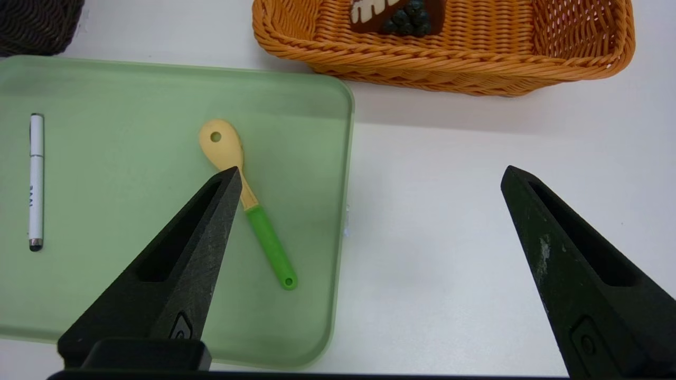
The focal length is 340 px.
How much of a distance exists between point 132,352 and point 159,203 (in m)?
0.297

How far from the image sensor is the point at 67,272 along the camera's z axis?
304mm

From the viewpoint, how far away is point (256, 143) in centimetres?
33.4

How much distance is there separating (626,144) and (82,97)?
547 millimetres

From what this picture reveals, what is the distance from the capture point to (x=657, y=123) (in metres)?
0.333

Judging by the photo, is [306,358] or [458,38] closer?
[306,358]

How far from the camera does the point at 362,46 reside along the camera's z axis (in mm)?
261

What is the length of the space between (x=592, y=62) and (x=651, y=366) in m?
0.264

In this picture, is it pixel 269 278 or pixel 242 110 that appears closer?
pixel 269 278

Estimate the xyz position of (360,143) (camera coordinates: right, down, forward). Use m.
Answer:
(0.019, -0.048, 0.334)

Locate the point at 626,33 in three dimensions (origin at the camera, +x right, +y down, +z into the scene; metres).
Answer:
(0.213, -0.118, 0.253)

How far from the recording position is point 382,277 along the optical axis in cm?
29.8

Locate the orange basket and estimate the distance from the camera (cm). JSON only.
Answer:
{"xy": [449, 64], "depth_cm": 25.7}

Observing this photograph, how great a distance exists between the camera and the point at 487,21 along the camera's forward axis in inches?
13.96

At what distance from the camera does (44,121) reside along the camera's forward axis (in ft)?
1.139

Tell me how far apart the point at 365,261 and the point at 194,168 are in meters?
0.185

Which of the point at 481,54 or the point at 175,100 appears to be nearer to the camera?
the point at 481,54

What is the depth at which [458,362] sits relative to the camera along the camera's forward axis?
0.276 meters
